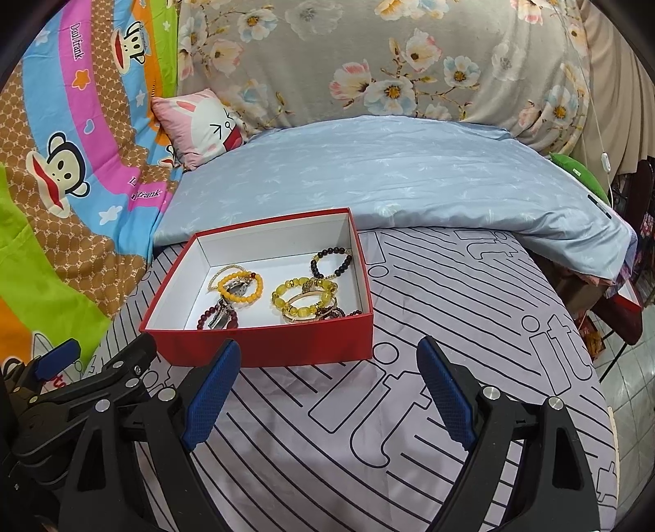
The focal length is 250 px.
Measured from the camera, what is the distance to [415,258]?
1.072 feet

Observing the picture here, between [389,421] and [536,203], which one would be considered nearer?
[389,421]

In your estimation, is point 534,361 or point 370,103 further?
point 370,103

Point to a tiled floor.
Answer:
(631,388)

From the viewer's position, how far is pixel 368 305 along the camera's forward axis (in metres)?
0.202

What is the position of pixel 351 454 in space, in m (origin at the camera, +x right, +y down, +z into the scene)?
(0.018, 0.141, 0.163)

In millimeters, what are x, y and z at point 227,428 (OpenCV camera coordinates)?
(-91, 138, 185)

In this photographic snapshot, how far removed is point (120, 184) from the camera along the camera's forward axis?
44.8 cm

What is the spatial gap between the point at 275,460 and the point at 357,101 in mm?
1153

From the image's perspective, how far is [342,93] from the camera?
2.815 feet

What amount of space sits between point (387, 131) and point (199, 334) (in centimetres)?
91.3

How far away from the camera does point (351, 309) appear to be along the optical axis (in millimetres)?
277

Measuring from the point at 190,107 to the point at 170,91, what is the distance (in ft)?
0.523

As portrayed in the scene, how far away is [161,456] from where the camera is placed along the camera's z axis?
4.1 cm

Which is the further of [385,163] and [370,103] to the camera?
[370,103]

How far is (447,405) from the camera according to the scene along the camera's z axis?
74 mm

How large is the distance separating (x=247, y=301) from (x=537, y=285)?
0.383 metres

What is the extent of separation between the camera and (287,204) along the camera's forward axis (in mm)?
423
